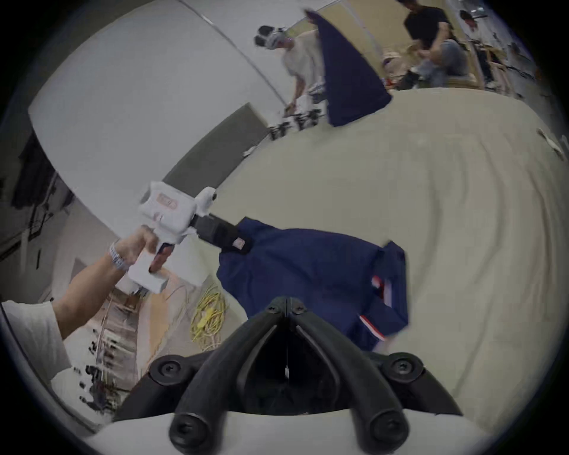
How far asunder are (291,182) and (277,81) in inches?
67.54

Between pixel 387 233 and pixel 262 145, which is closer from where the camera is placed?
pixel 387 233

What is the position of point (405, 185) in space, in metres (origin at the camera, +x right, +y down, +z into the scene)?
(0.238, -0.083, 0.269)

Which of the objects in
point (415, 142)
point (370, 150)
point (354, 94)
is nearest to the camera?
point (415, 142)

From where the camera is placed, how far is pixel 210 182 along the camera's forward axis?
1239mm

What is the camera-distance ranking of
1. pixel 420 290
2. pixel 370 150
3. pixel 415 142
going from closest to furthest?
pixel 420 290, pixel 415 142, pixel 370 150

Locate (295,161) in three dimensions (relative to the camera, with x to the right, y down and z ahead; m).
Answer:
(0.045, -0.265, 0.642)

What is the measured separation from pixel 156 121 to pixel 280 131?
1.018 metres

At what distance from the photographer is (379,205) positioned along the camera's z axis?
287 millimetres

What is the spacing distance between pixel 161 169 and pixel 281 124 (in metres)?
0.983

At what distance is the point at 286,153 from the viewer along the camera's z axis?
77.3cm

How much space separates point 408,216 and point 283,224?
11.49 inches

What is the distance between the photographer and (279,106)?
1511 millimetres

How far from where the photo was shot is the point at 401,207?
25.2 centimetres

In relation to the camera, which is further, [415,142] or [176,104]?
[176,104]

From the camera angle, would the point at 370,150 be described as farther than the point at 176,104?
No

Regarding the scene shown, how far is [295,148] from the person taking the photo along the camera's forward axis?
0.739 m

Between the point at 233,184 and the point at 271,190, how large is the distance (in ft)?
1.657

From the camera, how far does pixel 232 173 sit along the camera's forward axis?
4.140ft

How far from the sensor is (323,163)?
1.659ft

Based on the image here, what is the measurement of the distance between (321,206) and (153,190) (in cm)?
35.0

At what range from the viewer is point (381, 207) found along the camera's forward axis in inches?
11.08

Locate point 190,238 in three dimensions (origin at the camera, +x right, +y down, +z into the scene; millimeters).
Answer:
(-825, 96, 1334)
